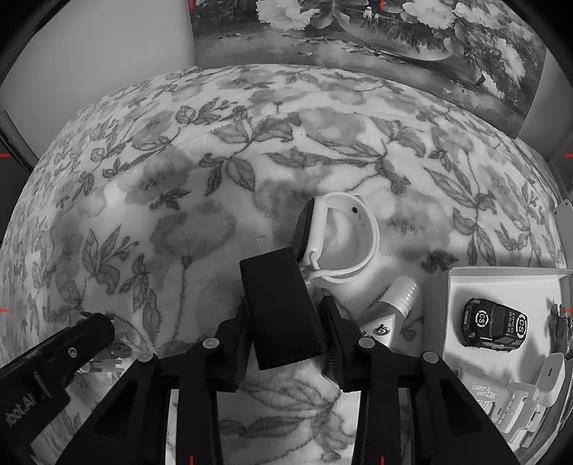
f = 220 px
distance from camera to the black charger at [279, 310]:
8.7 cm
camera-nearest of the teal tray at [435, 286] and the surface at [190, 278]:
The teal tray at [435, 286]
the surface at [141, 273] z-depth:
13.6 cm
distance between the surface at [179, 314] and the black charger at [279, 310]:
7.8 cm
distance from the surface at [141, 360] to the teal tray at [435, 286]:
15.0 cm
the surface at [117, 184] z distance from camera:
15.9 cm
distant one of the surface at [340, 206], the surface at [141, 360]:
The surface at [340, 206]
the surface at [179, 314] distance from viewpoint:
12.5 cm
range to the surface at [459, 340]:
10.5 cm
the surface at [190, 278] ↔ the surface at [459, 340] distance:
18.9 cm
